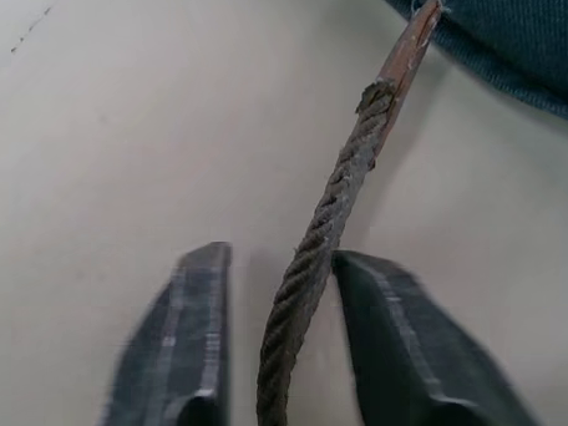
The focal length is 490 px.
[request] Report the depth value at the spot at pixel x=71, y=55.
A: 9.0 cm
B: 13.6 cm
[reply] B
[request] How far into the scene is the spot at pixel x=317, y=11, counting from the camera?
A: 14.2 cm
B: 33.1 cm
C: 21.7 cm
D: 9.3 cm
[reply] A
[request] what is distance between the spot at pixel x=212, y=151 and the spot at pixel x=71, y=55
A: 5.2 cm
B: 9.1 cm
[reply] A
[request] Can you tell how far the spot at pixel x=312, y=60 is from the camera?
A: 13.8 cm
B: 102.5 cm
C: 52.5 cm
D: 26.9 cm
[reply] A
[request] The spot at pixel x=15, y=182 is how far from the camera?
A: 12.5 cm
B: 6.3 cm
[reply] A
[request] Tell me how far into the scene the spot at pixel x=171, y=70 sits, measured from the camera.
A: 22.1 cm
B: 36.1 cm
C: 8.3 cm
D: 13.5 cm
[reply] D
